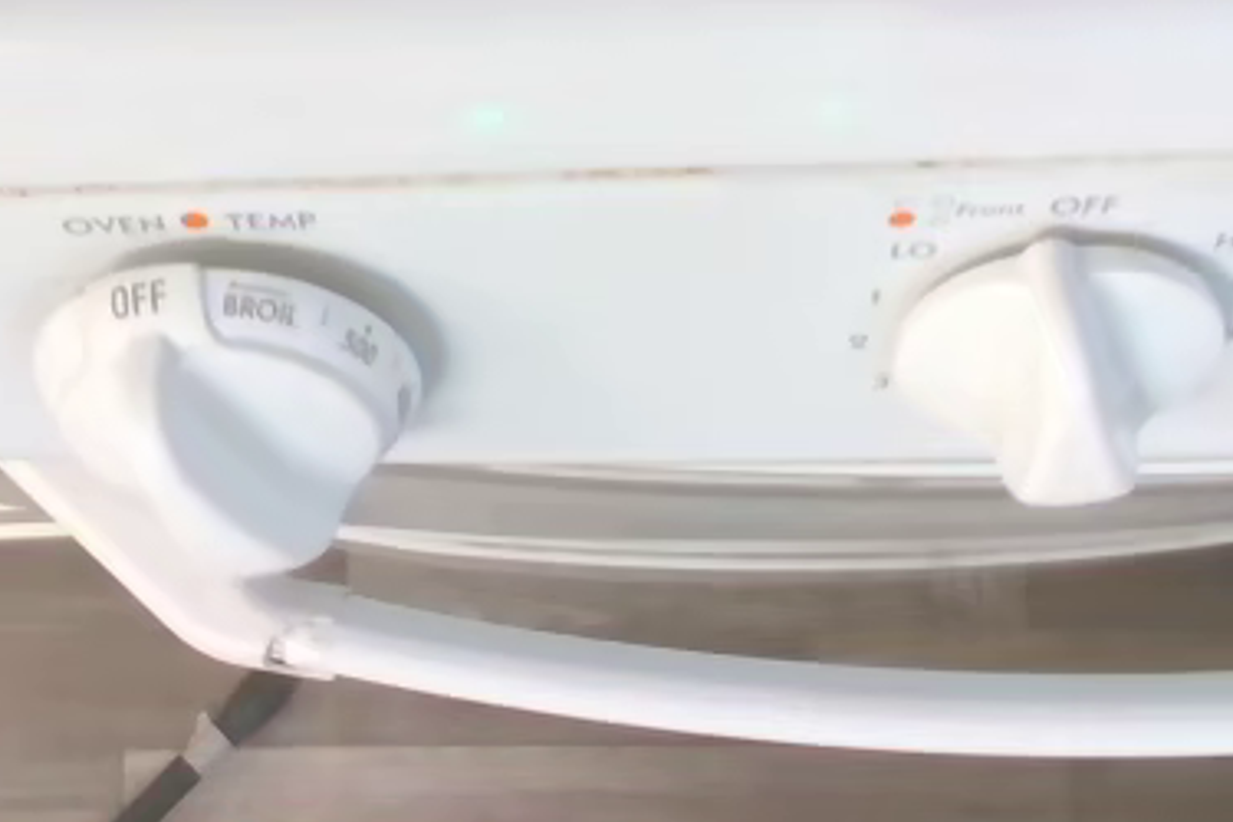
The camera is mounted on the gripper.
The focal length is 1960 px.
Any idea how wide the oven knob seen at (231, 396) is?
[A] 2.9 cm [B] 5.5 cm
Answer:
B
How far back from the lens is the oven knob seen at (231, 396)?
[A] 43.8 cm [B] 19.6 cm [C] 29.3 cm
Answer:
C
